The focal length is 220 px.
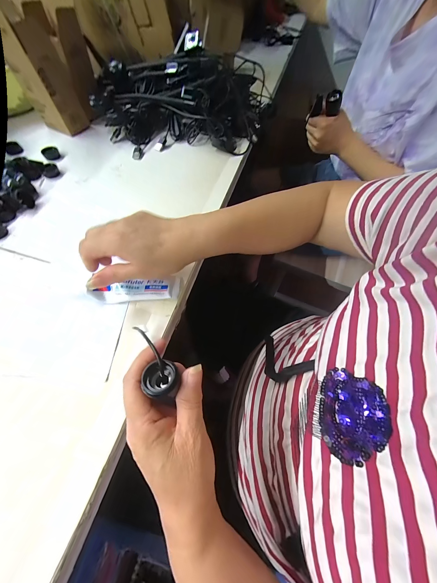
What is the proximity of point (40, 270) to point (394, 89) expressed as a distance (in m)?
0.682

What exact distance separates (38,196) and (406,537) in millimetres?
554

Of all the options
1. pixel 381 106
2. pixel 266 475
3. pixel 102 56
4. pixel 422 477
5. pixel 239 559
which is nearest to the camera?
pixel 422 477

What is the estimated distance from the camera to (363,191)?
25.3 cm

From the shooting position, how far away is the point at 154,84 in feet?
1.453

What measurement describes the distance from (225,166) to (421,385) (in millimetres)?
445

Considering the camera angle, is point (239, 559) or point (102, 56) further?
point (102, 56)

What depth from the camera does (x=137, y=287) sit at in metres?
0.274

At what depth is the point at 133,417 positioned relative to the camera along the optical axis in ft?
0.528

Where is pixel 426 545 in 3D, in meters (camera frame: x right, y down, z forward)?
(0.116, 0.142, 0.125)

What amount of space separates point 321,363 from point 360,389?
0.038 m

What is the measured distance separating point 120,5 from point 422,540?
0.793 m

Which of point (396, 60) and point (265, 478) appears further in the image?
point (396, 60)

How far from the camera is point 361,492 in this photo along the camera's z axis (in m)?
0.156

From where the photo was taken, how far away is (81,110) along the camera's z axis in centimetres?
44.4

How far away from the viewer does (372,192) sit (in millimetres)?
245

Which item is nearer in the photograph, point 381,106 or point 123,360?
point 123,360

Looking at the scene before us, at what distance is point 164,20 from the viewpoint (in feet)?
1.368

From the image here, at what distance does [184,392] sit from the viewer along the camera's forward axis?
0.173 meters

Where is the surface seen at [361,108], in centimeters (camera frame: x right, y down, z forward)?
(31.8, -40.7, 50.0)

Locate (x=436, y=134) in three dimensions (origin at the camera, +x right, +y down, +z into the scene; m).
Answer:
(0.362, -0.261, 0.371)

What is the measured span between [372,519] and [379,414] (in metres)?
0.067

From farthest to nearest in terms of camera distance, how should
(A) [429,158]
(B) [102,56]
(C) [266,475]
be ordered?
1. (B) [102,56]
2. (A) [429,158]
3. (C) [266,475]
